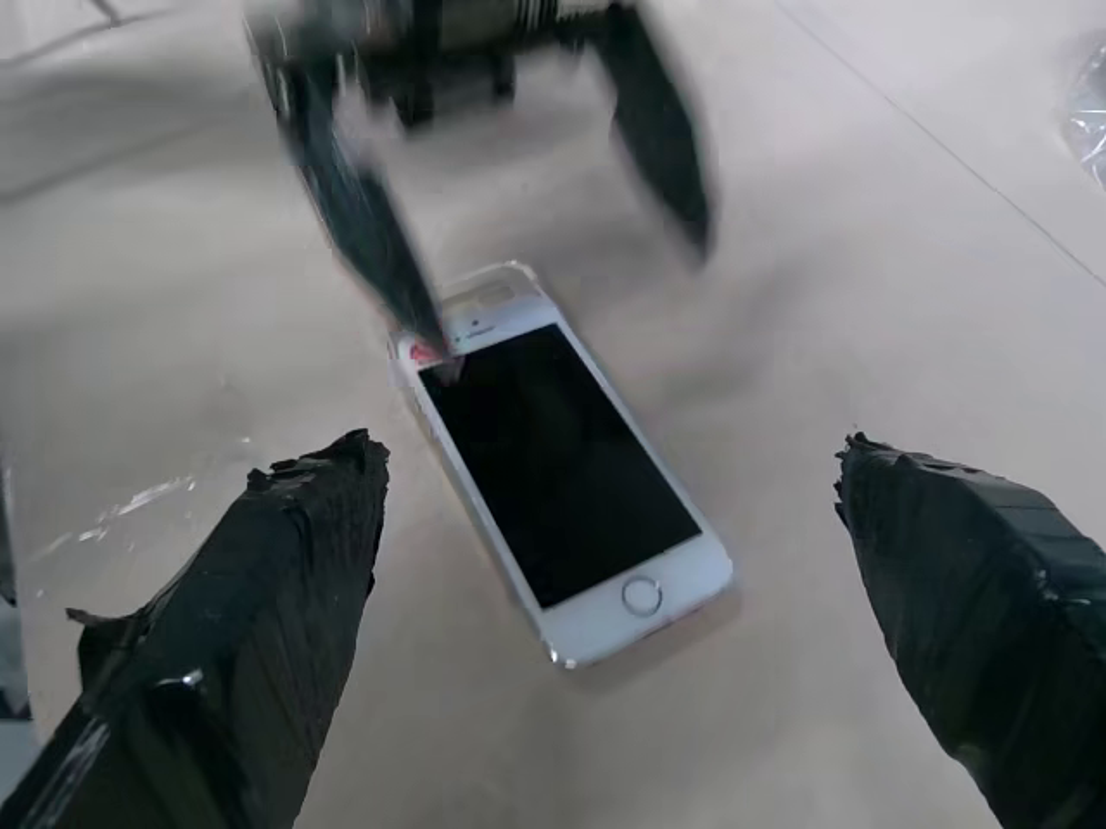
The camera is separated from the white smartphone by 0.194m.
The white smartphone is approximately 0.058m in width.
